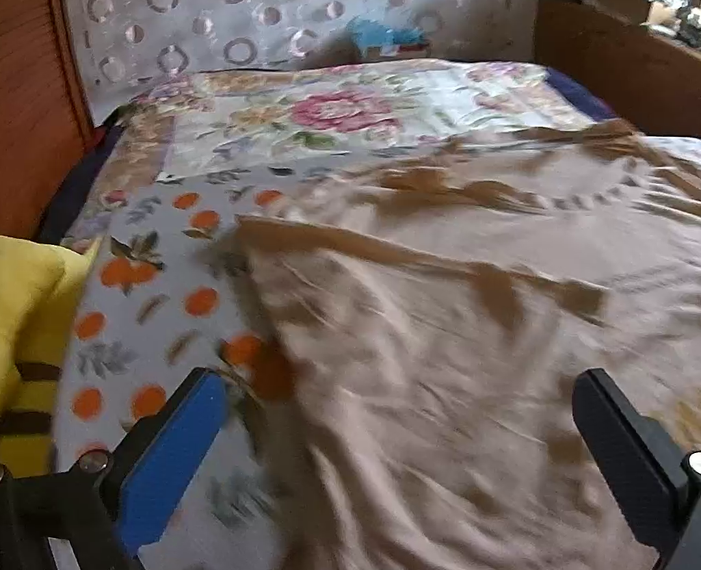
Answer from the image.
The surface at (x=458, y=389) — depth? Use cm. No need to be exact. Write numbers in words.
eighteen centimetres
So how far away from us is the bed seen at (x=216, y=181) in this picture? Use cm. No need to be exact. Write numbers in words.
thirty centimetres
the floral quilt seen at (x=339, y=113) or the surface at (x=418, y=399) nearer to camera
the surface at (x=418, y=399)
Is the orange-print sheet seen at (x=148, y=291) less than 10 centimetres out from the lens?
no
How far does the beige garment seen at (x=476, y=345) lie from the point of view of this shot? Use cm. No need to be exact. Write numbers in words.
nineteen centimetres
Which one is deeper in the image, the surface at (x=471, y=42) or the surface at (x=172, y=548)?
the surface at (x=471, y=42)
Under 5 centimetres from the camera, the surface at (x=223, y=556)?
no
